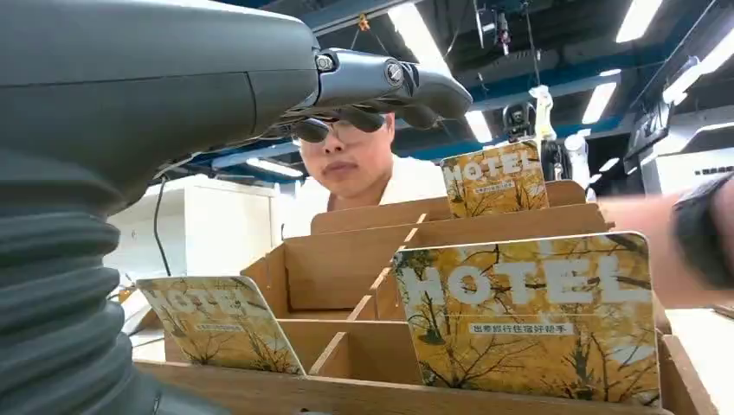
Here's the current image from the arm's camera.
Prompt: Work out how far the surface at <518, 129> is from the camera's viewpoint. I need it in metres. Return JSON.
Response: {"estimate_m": 1.875}

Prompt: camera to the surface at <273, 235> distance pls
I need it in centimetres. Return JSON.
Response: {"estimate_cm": 72.7}

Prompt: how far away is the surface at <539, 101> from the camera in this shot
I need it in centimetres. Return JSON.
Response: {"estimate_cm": 178.1}

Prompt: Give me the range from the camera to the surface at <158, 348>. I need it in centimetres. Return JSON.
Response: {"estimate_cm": 46.6}

